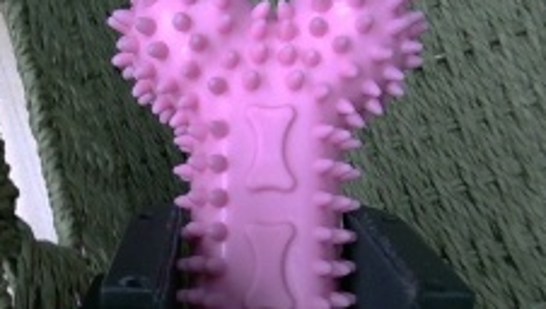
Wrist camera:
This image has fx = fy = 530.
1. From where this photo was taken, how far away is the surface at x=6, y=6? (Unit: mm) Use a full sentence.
Along the camera's viewing axis, the surface at x=6, y=6 is 158 mm out.
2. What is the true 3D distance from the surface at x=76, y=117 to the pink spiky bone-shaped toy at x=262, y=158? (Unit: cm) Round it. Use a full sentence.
In the real scene, the surface at x=76, y=117 and the pink spiky bone-shaped toy at x=262, y=158 are separated by 13 cm, point to point.
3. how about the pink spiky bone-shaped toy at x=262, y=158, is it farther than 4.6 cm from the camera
yes
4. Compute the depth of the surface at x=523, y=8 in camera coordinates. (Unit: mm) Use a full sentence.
Looking through the camera, the surface at x=523, y=8 is about 222 mm away.
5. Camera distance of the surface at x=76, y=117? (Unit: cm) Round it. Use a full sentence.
Looking through the camera, the surface at x=76, y=117 is about 18 cm away.
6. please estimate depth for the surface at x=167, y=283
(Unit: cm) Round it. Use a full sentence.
The camera is separated from the surface at x=167, y=283 by 7 cm.
